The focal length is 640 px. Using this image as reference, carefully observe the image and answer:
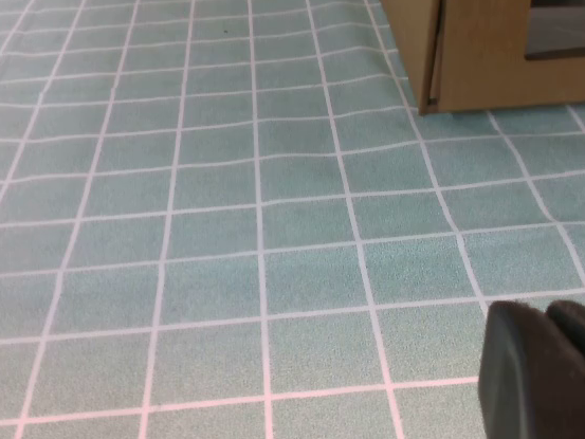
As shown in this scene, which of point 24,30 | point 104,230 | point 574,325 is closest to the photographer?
point 574,325

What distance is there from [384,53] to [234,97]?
0.11 m

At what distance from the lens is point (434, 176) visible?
0.35 meters

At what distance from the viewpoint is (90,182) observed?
0.36 m

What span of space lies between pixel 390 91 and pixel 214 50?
138 mm

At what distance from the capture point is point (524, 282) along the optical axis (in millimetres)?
287

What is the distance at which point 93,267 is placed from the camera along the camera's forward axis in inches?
12.09

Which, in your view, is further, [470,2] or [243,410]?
[470,2]

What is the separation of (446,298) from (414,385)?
0.156 ft

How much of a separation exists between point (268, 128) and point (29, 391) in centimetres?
20.1

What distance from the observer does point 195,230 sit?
1.061ft

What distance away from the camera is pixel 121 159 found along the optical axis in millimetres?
372

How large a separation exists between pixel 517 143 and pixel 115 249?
0.743ft

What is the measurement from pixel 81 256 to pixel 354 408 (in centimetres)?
15.3

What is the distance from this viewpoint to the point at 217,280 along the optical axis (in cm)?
29.7

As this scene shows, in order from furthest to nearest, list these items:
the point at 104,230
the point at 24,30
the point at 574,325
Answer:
1. the point at 24,30
2. the point at 104,230
3. the point at 574,325

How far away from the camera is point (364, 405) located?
246 millimetres

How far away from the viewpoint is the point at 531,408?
0.263ft

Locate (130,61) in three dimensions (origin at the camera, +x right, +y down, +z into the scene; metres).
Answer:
(-0.116, -0.113, 0.458)

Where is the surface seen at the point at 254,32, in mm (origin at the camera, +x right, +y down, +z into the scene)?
(-29, -142, 484)

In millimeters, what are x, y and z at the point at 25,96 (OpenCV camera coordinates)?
(-178, -82, 428)

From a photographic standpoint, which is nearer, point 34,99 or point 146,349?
point 146,349

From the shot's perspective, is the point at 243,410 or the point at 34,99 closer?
the point at 243,410
